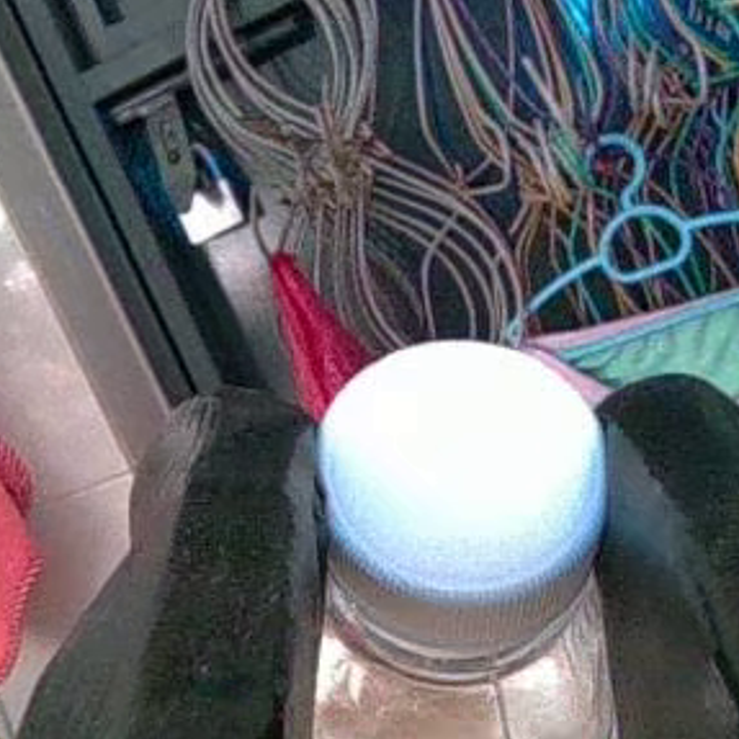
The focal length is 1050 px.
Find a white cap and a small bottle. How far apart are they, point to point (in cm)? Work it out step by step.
White cap: at (459, 449), depth ≈ 9.2 cm
Small bottle: at (464, 719), depth ≈ 11.2 cm
Offset across the image ≈ 3.0 cm
Depth offset = 11.2 - 9.2 = 2.0 cm
Straight-line distance = √(offset across the image² + depth offset²) = √(3.0² + 2.0²) = 3.6 cm
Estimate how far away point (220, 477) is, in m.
0.08
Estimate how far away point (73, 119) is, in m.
0.85
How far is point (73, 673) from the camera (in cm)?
6.4
